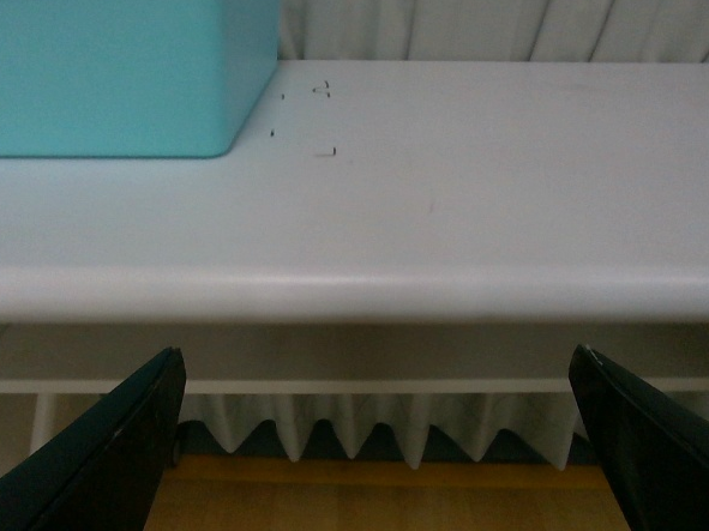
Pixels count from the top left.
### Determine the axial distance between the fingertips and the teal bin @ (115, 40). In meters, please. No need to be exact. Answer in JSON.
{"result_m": 0.23}

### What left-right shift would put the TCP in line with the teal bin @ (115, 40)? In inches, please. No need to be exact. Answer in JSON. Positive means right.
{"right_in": -5}

